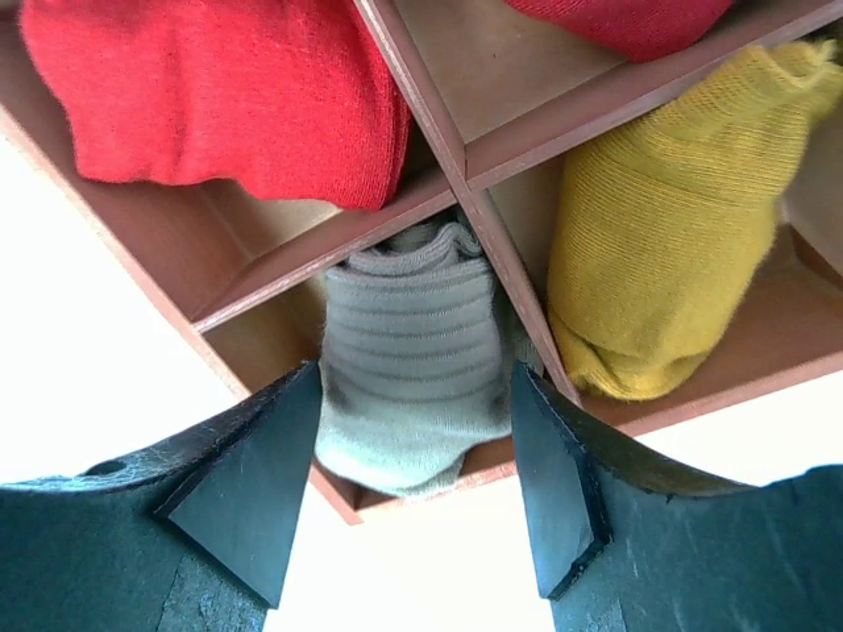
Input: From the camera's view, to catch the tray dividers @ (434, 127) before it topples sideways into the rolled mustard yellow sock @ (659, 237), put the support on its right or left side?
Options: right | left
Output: right
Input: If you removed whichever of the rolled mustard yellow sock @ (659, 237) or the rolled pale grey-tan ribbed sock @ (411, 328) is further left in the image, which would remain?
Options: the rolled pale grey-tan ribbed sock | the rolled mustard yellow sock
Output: the rolled mustard yellow sock
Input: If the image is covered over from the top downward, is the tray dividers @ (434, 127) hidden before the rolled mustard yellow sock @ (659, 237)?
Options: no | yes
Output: yes
